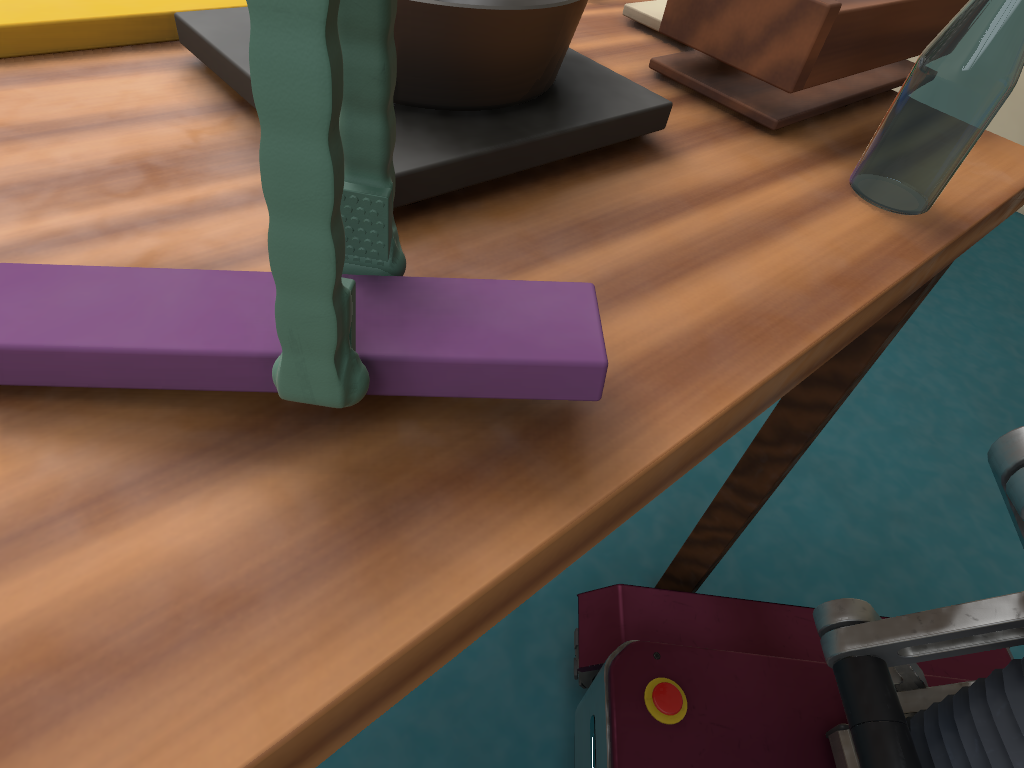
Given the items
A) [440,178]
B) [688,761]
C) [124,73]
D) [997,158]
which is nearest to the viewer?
[440,178]

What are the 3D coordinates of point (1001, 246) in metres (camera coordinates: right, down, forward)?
(1.684, -0.473, 2.173)

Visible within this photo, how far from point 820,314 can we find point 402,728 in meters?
0.822

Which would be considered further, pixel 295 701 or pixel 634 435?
pixel 634 435

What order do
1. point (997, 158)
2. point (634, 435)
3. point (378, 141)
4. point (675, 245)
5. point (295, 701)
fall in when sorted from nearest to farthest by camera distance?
point (295, 701), point (378, 141), point (634, 435), point (675, 245), point (997, 158)

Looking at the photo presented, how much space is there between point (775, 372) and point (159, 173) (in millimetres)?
303

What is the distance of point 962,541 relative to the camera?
125.0 centimetres

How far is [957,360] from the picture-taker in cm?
167.1

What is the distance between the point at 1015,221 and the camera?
2.331 metres

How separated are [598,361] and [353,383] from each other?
75mm

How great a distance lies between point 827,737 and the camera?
0.684 meters

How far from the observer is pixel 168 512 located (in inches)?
7.31

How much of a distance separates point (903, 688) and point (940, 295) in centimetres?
161.2

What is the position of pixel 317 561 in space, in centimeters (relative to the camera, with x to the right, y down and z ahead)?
(-5.6, 5.1, 18.2)

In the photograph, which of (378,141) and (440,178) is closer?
(378,141)

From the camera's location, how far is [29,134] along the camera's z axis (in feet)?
1.029

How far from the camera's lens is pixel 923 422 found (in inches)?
58.25

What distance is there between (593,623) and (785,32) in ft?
2.302

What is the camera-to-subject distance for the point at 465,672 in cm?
93.9

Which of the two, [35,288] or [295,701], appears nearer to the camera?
[295,701]

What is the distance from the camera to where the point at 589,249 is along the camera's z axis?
316mm

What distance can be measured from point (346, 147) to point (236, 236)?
113 mm

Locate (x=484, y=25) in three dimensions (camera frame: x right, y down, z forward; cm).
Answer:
(-1.3, -17.1, 30.1)
